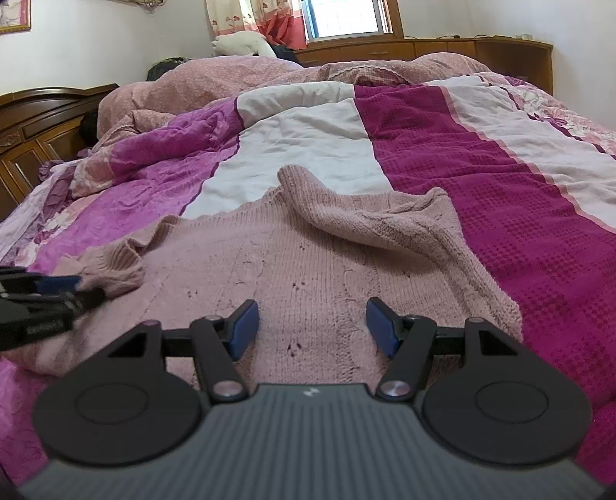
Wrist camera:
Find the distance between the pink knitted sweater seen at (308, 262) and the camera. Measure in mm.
202 mm
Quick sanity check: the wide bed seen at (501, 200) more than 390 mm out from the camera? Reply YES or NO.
NO
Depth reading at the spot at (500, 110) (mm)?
453 mm
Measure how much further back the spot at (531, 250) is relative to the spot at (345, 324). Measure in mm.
28 mm
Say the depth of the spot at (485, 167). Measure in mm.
291 mm
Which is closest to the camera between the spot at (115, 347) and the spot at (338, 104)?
the spot at (115, 347)
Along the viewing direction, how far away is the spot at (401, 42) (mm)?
1861 mm
